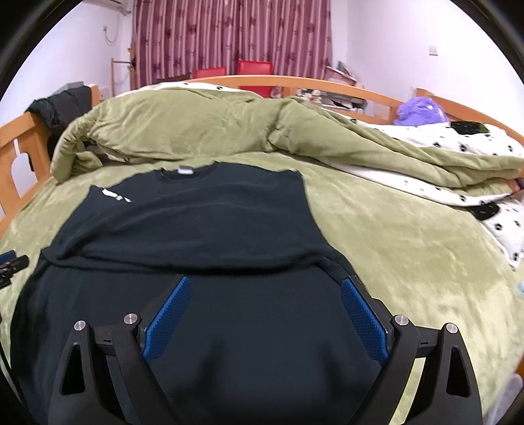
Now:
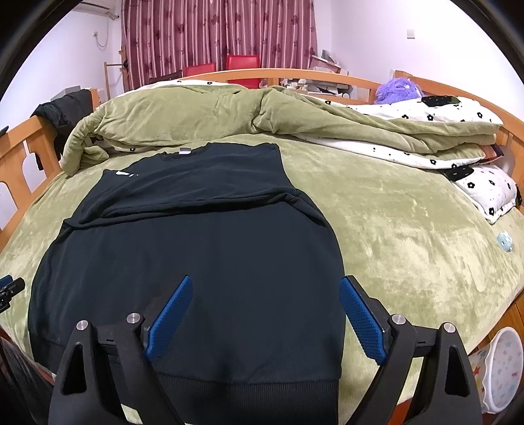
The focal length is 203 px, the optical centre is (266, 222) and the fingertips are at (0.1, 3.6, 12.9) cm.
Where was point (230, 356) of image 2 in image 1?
out of view
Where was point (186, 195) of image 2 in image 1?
[183, 248]
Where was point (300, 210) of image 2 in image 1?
[337, 280]
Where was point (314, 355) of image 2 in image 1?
out of view
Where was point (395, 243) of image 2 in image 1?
[439, 320]
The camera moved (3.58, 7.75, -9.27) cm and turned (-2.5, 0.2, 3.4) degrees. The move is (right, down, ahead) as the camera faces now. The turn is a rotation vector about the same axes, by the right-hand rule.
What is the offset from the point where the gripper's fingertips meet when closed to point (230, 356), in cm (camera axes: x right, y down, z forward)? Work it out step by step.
Match in image 1: out of view, so can't triangulate
Depth: about 15.9 cm
Right of the camera: about -3.4 cm
Down from the camera: about 12.7 cm
From the fingertips = (right, down, depth) - fingertips = (-3.4, 12.7, 15.9) - (0.1, 3.6, 12.9) = (-3.5, 9.1, 3.0) cm
Between the fingers? no
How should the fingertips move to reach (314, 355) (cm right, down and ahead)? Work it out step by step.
Match in image 1: out of view, so can't triangulate
Depth: about 15.4 cm
Right of the camera: about 4.5 cm
Down from the camera: about 12.2 cm
From the fingertips = (right, down, depth) - fingertips = (4.5, 12.2, 15.4) - (0.1, 3.6, 12.9) = (4.4, 8.6, 2.5) cm
Between the fingers? no
